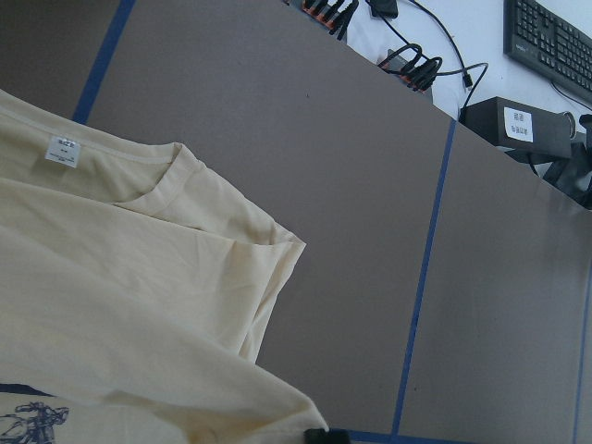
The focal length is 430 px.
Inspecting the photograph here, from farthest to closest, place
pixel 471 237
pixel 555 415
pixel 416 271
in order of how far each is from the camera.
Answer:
pixel 555 415 → pixel 471 237 → pixel 416 271

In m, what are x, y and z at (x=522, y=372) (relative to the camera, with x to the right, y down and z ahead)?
(0.317, 0.208, 0.603)

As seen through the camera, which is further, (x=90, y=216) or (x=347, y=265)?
(x=347, y=265)

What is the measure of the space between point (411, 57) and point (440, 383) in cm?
45.0

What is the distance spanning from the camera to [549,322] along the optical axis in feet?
2.13

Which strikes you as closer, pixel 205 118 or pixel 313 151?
pixel 205 118

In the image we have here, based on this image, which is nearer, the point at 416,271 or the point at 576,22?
the point at 416,271

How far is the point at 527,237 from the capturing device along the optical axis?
2.083 feet

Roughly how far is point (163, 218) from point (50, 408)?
156 millimetres

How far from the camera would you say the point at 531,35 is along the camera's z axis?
816 mm

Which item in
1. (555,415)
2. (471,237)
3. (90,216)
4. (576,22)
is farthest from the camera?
(576,22)

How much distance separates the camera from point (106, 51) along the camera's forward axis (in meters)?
0.34

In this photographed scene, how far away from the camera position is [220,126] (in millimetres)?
387

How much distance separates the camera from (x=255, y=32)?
16.26 inches

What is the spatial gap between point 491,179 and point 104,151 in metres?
0.49

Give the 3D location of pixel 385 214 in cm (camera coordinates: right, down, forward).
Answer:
(10.0, -1.2, 48.7)

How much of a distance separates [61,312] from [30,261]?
0.03 meters

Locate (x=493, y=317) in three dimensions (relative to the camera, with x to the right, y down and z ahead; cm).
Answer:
(26.4, 12.5, 57.6)

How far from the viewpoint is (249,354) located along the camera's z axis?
375mm

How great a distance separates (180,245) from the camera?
356mm

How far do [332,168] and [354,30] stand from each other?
0.25 meters

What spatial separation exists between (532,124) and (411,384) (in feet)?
1.60

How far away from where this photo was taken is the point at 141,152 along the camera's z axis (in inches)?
13.61
